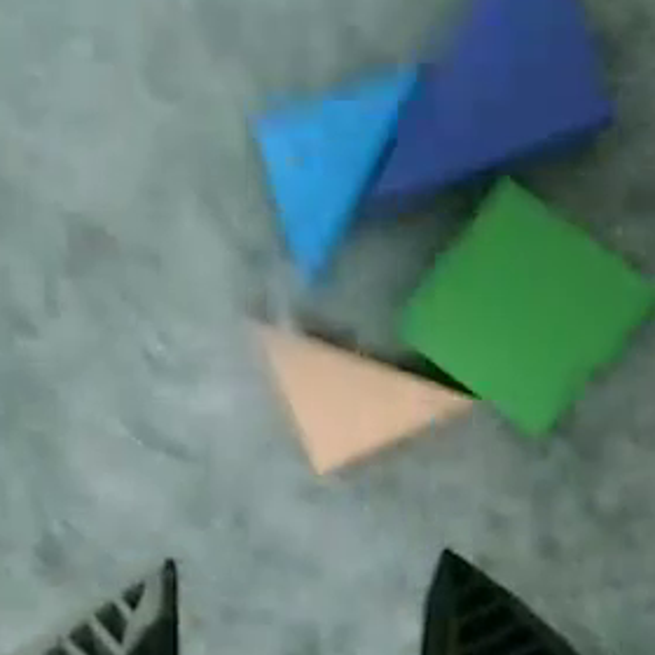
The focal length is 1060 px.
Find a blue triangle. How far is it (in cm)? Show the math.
Location: (323, 143)
Edge pixels: (256, 122), (369, 179)
Span in the image = √((369 − 256)² + (179 − 122)²) = 127 px
True span ≈ 2.4 cm
Distance from the camera = focal length × true span ÷ span in the image = 1060 × 2.4 ÷ 127 = 20.0 cm
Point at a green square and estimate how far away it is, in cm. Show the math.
Location: (527, 307)
Edge pixels: (444, 251), (601, 366)
Span in the image = √((601 − 444)² + (366 − 251)²) = 195 px
True span ≈ 3.5 cm
Distance from the camera = focal length × true span ÷ span in the image = 1060 × 3.5 ÷ 195 = 19.0 cm
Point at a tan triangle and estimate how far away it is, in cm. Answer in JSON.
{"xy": [356, 403], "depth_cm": 20.1}
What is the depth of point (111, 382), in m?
0.208
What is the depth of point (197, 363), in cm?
20.6
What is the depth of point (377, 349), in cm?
20.2
